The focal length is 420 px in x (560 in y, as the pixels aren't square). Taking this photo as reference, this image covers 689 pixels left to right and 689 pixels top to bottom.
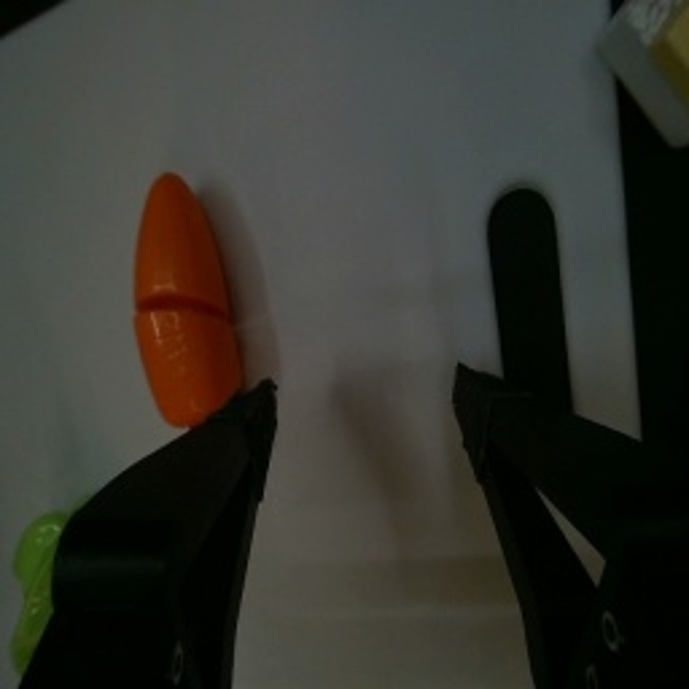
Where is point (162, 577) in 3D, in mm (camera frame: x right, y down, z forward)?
(-30, 29, 69)

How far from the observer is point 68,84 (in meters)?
0.185

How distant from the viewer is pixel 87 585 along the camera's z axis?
0.228 ft

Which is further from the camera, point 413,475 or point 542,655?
point 413,475

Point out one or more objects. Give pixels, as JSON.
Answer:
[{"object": "toy carrot", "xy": [178, 297]}]

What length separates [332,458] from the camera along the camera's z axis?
6.61 inches

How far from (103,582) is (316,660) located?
0.138 m

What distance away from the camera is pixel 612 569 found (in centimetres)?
7.3

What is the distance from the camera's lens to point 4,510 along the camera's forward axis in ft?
0.781

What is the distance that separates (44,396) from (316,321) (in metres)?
0.156

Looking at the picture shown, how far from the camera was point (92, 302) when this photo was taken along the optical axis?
7.78 inches

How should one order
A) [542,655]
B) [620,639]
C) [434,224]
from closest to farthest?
[620,639] < [542,655] < [434,224]

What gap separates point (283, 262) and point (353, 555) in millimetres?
92

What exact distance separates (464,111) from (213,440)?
0.355 ft

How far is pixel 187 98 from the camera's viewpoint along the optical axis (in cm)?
16.8

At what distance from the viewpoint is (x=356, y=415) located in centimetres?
16.2

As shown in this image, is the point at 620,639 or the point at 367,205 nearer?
the point at 620,639

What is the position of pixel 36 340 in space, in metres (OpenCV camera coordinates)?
(-0.157, -0.001, 0.212)
